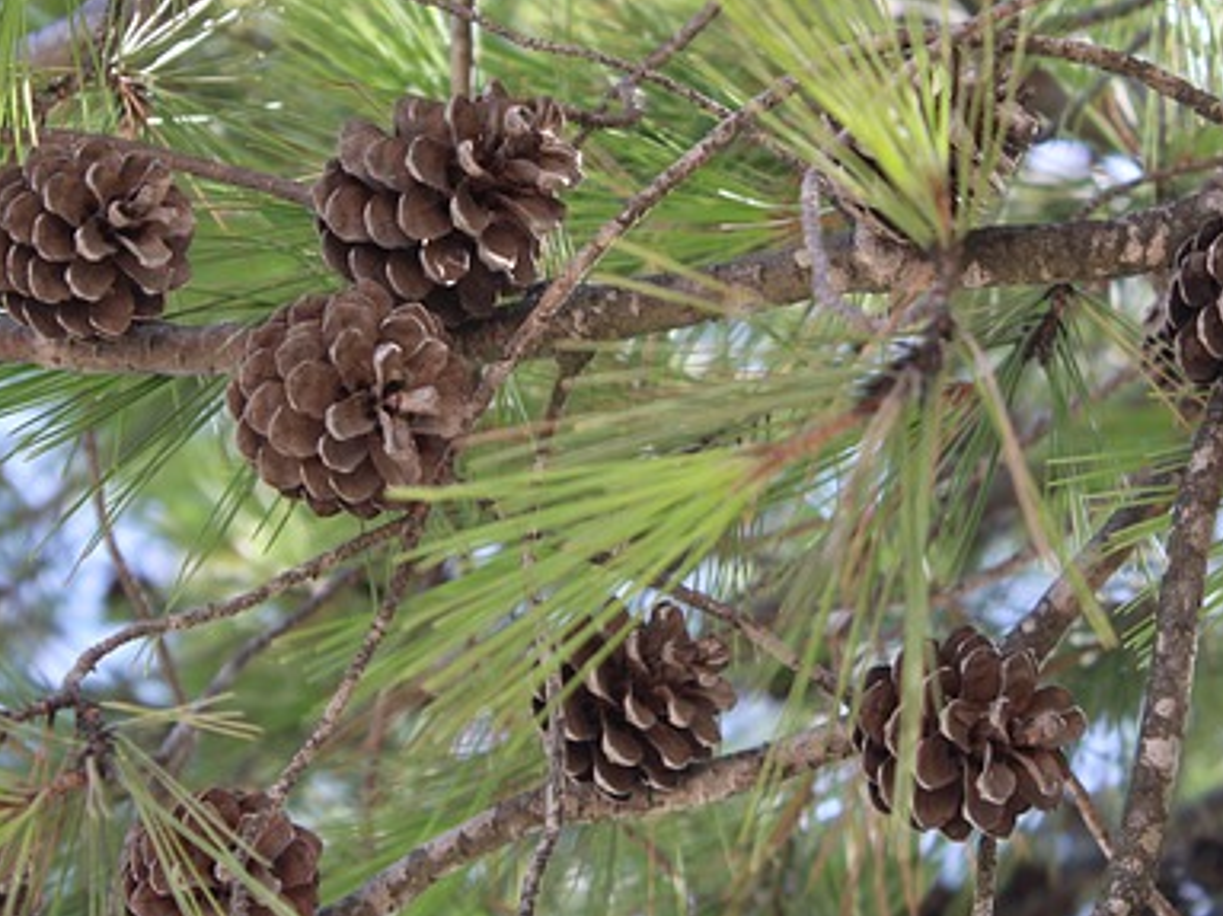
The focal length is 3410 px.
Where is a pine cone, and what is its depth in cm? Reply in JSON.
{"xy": [448, 199], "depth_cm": 87.1}
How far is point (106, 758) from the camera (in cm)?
85.6
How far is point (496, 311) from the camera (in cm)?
89.7
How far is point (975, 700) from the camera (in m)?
0.847
